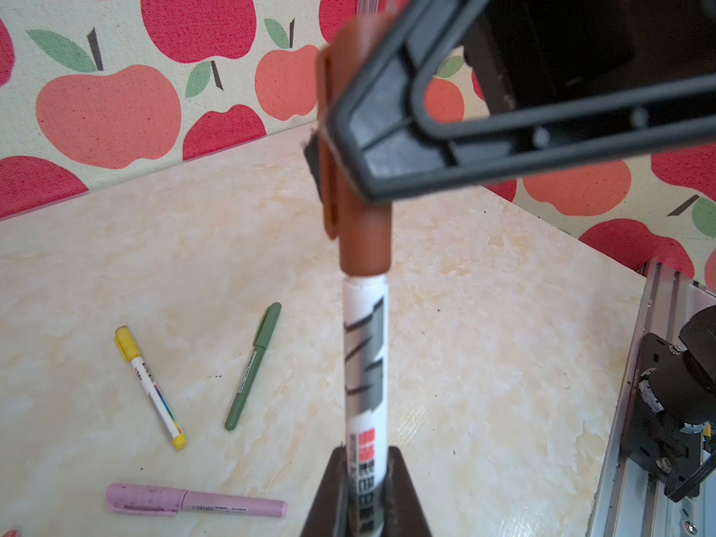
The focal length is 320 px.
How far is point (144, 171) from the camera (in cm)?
55.0
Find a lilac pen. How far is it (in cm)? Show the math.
Location: (138, 500)
Endpoints: (106, 497), (286, 512)
Span in the image = √((286 - 106)² + (512 - 497)²) = 181 px
Real span ≈ 13.7 cm
Depth = focal length × real span / span in the image = 320 × 13.7 / 181 = 24.2 cm
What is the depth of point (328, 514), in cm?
6.8
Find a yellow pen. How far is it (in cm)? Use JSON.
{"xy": [125, 341], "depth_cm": 32.5}
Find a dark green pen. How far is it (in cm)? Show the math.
Location: (262, 339)
Endpoints: (228, 430), (276, 302)
Span in the image = √((276 - 228)² + (430 - 302)²) = 137 px
Real span ≈ 13.6 cm
Depth = focal length × real span / span in the image = 320 × 13.6 / 137 = 31.8 cm
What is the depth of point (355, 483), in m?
0.075
